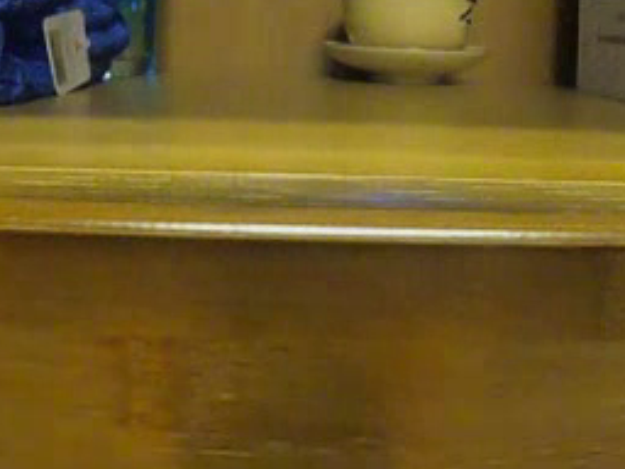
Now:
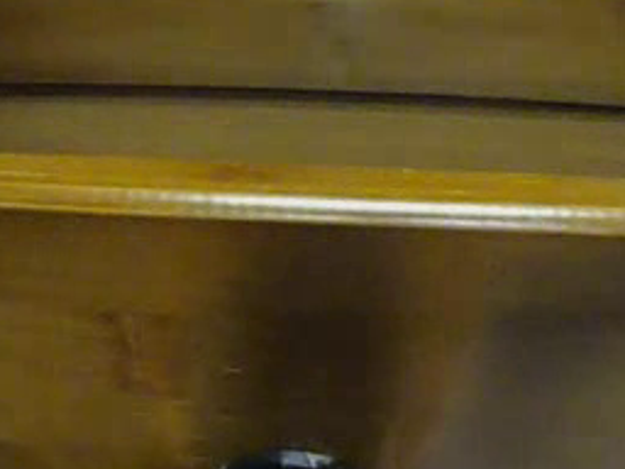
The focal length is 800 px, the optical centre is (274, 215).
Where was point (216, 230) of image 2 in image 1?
moved
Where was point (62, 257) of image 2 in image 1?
moved
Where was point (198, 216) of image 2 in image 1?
moved
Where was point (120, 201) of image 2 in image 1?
moved
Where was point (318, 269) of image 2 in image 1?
moved
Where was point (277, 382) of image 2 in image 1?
moved
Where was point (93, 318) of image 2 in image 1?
moved
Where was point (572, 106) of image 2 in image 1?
out of view
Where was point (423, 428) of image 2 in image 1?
moved
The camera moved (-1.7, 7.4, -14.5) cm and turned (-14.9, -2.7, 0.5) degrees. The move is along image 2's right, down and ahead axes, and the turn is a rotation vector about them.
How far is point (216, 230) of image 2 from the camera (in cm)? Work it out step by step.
In image 1: it moved, so can't triangulate
Estimated depth ≈ 12.4 cm
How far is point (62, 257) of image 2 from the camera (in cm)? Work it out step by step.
In image 1: it moved, so can't triangulate
Estimated depth ≈ 13.0 cm
